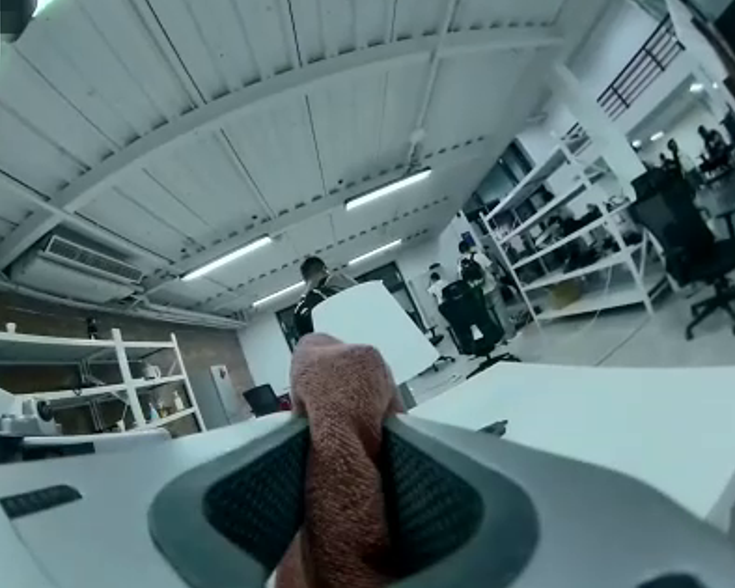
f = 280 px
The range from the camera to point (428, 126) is 3028 mm.
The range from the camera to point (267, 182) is 2792 mm.
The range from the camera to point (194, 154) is 1948 mm.
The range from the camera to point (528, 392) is 619 mm.
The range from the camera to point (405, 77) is 2162 mm.
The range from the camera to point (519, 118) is 3061 mm.
